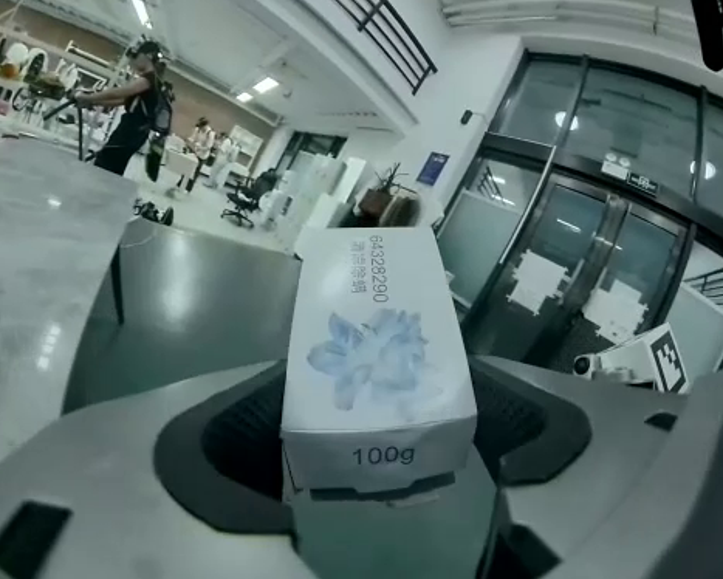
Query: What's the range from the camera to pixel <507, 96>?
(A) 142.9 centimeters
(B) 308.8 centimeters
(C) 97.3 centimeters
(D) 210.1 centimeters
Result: (D) 210.1 centimeters
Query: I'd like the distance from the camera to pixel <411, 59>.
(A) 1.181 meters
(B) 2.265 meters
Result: (B) 2.265 meters
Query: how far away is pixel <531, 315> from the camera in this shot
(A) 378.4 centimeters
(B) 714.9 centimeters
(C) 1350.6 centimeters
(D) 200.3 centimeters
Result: (D) 200.3 centimeters
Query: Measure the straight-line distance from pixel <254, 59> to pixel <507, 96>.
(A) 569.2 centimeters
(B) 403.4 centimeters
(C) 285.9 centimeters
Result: (B) 403.4 centimeters
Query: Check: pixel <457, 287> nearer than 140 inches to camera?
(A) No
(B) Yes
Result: (B) Yes
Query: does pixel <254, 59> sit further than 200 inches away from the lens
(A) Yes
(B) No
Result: (B) No
